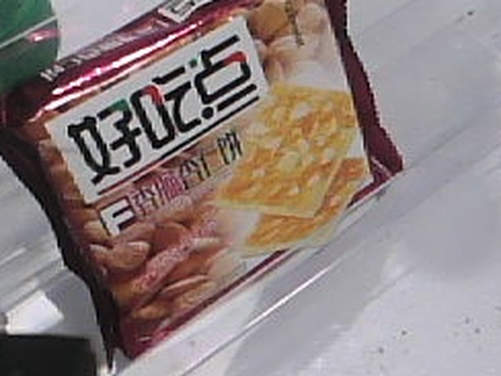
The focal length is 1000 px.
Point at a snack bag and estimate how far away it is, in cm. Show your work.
Pixel: (204, 144)
Opposite edges: (56, 232), (358, 58)
Size in the image = √((358 − 56)² + (232 − 58)²) = 349 px
True size ≈ 13.4 cm
Depth = focal length × true size / size in the image = 1000 × 13.4 / 349 = 38.4 cm
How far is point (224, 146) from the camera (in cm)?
36.9
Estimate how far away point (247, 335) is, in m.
0.417
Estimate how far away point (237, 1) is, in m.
0.356
